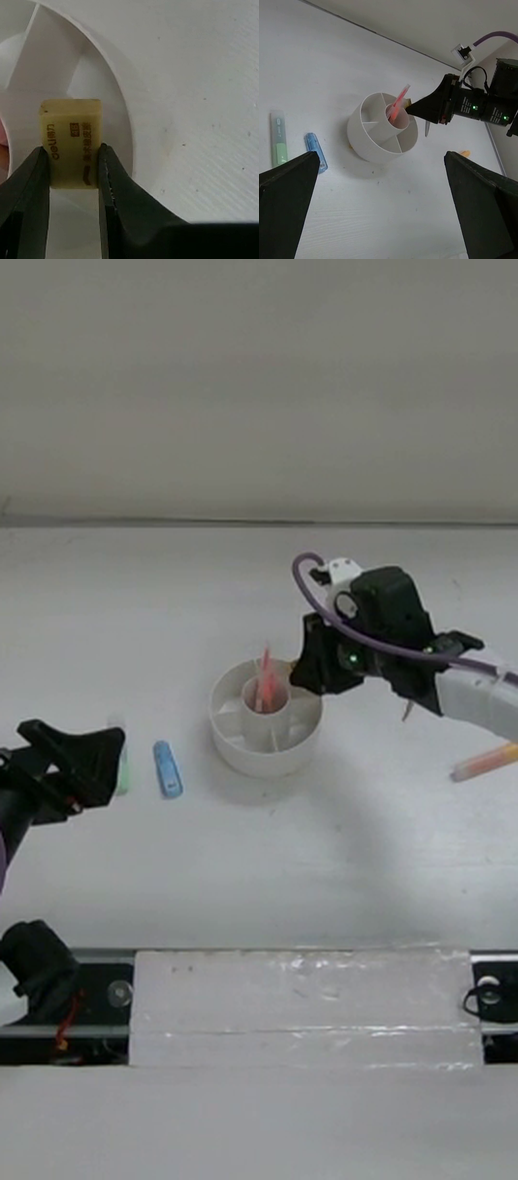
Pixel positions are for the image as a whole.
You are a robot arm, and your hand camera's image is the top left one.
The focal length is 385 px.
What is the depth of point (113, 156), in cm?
12.5
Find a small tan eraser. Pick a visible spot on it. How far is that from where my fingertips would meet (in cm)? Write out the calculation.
Where the fingertips would meet: pixel (75, 155), depth ≈ 14.9 cm
Small tan eraser: pixel (72, 141), depth ≈ 13.5 cm
Forward = object depth − fingertip depth = 13.5 − 14.9 = -1.4 cm
Right of the fingertips ≈ -0.1 cm
Down from the fingertips ≈ -0.6 cm
Distance = √(forward² + right² + down²) = √((-1.4)² + (-0.1)² + (-0.6)²) = 1.5 cm
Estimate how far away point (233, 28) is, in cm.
22.9
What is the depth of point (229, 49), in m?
0.23
